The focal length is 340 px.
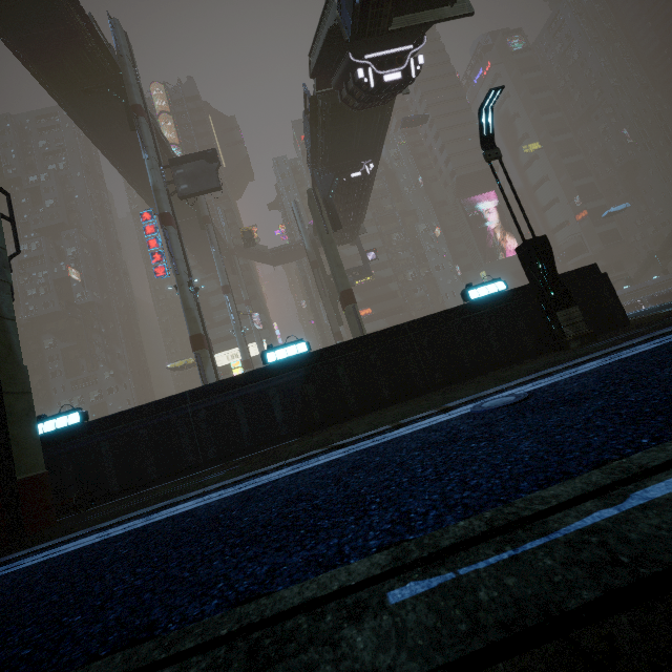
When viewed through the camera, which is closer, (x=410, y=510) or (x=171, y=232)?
(x=410, y=510)

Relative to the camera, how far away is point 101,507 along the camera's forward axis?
7395mm

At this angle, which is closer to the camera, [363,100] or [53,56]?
[363,100]

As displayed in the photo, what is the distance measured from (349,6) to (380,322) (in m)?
51.0

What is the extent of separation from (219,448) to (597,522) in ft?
26.8

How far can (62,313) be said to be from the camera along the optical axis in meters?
62.5

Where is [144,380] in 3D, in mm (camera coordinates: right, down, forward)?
(-38853, 9048, 68125)

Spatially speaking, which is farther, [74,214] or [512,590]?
[74,214]

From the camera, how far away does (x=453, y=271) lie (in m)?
67.5

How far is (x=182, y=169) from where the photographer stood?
25484mm

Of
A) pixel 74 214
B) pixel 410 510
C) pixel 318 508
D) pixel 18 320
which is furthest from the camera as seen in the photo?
pixel 74 214

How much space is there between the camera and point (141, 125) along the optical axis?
2441 centimetres

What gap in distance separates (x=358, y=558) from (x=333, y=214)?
25.2m

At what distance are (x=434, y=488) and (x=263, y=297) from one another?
244 ft

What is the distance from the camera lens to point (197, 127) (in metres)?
69.2

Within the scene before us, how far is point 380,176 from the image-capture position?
68.3 metres

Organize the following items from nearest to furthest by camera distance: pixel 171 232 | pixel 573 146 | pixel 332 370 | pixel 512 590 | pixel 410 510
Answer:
pixel 512 590 → pixel 410 510 → pixel 332 370 → pixel 171 232 → pixel 573 146

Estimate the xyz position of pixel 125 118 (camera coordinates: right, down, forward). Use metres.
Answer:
(-18.56, -19.21, 29.62)

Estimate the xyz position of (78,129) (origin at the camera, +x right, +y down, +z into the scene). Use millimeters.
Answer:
(-56149, -44942, 73188)

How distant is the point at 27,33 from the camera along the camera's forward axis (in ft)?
72.4

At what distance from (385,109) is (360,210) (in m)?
9.90

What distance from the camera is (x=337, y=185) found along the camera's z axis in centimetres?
2525

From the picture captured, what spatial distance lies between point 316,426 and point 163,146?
3814cm
